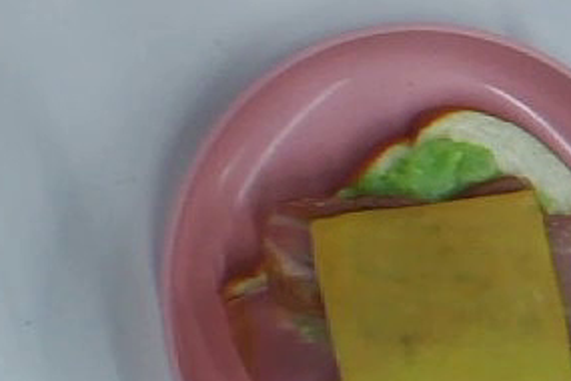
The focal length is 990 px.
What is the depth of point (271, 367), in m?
0.348
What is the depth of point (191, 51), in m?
0.391
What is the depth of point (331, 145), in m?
0.386
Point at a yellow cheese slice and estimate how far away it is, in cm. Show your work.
Pixel: (439, 293)
Opposite edges: (331, 336), (559, 295)
Span in pixels = sqrt((559 - 331)**2 + (336 - 295)**2) = 232 px
Physical span ~ 8.6 cm
Distance from the camera = focal length * physical span / span in pixels = 990 * 8.6 / 232 = 36.7 cm
